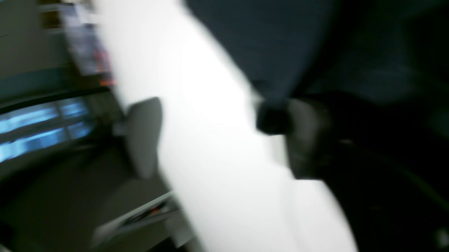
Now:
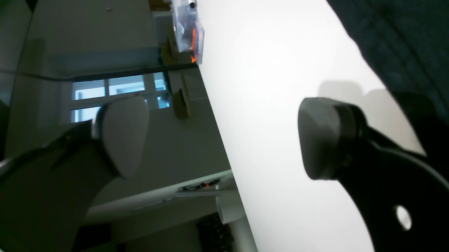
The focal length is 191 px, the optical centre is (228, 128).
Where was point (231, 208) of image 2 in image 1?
[182, 228]
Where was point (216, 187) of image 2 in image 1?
[164, 209]
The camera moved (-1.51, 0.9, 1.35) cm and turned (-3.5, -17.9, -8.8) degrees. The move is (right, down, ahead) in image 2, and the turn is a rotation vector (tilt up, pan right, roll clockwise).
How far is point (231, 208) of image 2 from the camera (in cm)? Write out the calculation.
Match in image 1: (182, 228)
Lens distortion: small
Corrected for the turn = (182, 228) rotated by (3.5, 17.9, 8.8) degrees = (230, 207)
Shift in x = 230 - 231 = -1 px, too small to triangulate
Estimated depth ≈ 228.1 cm
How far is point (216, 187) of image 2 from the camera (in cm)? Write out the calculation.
Match in image 1: (164, 209)
Lens distortion: small
Corrected for the turn = (164, 209) rotated by (3.5, 17.9, 8.8) degrees = (217, 186)
Shift in x = 217 - 216 = 1 px, too small to triangulate
Estimated depth ≈ 208.1 cm
